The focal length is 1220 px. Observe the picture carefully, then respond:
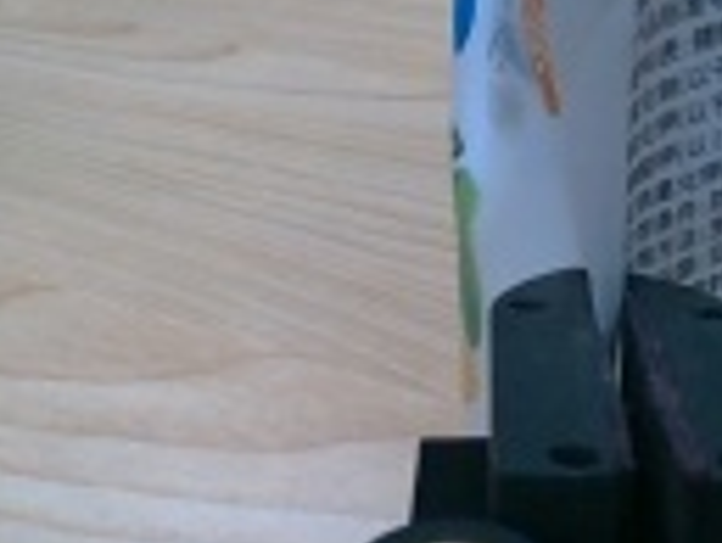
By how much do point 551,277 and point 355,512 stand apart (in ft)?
0.361

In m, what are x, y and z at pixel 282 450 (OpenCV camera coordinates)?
(-0.013, 0.031, 0.214)

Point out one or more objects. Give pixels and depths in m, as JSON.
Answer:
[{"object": "pouch", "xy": [696, 2], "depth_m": 0.095}]

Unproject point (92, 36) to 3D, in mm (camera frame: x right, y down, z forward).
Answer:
(-70, -62, 338)

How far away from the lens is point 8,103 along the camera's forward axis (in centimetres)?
31.5

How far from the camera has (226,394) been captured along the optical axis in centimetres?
22.7

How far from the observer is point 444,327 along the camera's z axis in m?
0.234

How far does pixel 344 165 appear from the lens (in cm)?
27.9

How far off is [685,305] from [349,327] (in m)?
0.142

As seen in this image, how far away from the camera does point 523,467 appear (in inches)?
3.01

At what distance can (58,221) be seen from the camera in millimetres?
274

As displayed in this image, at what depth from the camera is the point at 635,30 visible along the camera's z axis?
0.093 metres

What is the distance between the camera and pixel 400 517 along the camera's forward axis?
199mm

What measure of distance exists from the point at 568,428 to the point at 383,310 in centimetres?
15.9

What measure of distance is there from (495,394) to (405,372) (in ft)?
0.461
